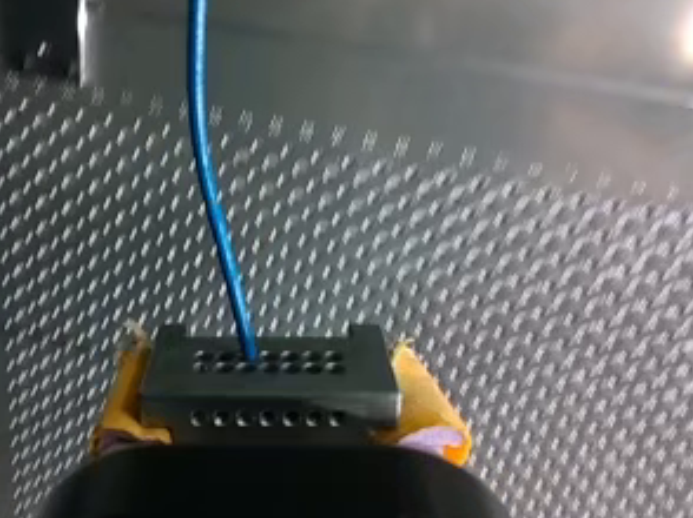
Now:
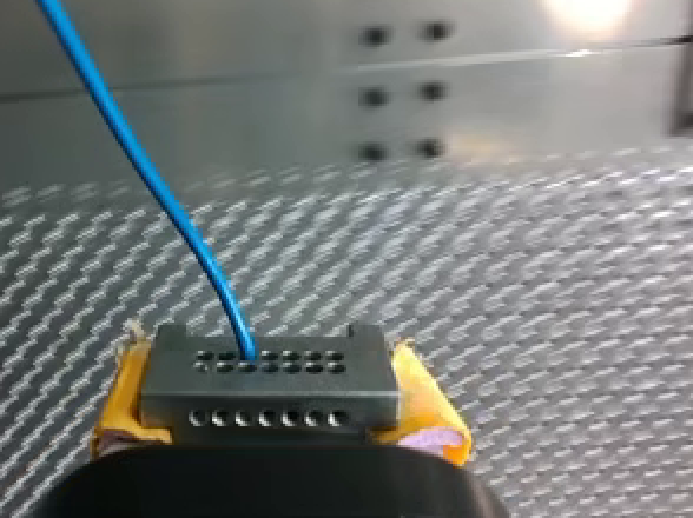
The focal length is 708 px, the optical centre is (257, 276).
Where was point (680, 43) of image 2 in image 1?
out of view
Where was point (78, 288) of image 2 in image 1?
[425, 239]
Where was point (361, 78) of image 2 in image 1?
out of view
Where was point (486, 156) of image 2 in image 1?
out of view
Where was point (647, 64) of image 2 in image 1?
out of view
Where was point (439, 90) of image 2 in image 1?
out of view
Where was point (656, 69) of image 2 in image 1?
out of view
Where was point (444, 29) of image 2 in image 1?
out of view
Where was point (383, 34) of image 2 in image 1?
out of view
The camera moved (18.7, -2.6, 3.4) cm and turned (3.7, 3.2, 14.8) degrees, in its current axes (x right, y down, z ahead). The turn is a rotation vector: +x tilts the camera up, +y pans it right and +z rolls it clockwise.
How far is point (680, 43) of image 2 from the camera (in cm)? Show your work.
In image 1: out of view, so can't triangulate
Depth by eye ≈ 36.3 cm
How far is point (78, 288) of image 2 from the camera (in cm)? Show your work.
In image 1: (425, 239)
Lens distortion: small
Corrected for the turn = (425, 239) rotated by (-3.7, -3.2, -14.8) degrees = (375, 248)
Shift in x = 375 − 78 = 297 px
Pixels from centre = 375 − 257 = 118 px
Depth = (focal length × move right − pixels from centre × move ahead) ÷ shift = (708 × 18.7 − 118 × 3.4) ÷ 297 = (13239.6 − 401.2) ÷ 297 = 12838.4 ÷ 297 = 43.2 cm
